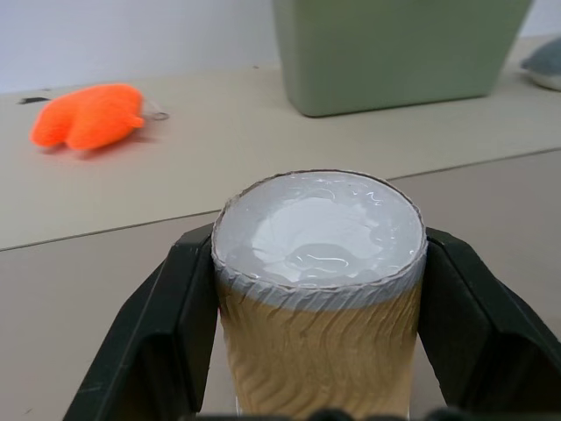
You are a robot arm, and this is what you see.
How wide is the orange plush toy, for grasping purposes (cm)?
10.4 cm
